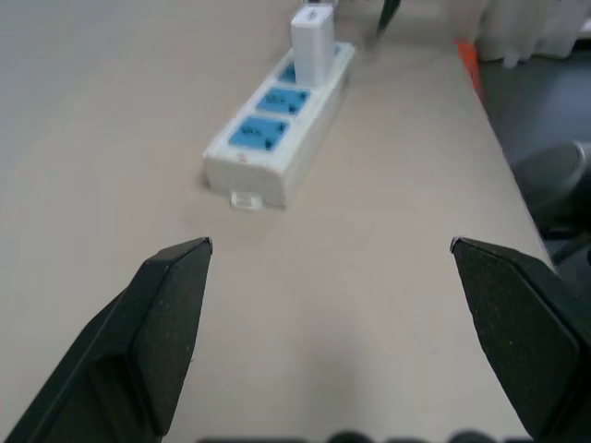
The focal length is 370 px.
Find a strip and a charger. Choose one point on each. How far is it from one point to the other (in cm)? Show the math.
Strip: at (276, 128), depth ≈ 24.4 cm
Charger: at (312, 41), depth ≈ 25.0 cm
Offset in the image plane ≈ 6.7 cm
Depth offset = 25.0 - 24.4 = 0.6 cm
Straight-line distance = √(offset in the image plane² + depth offset²) = √(6.7² + 0.6²) = 6.7 cm
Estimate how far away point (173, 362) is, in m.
0.074
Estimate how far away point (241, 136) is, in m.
0.242
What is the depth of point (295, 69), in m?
0.272
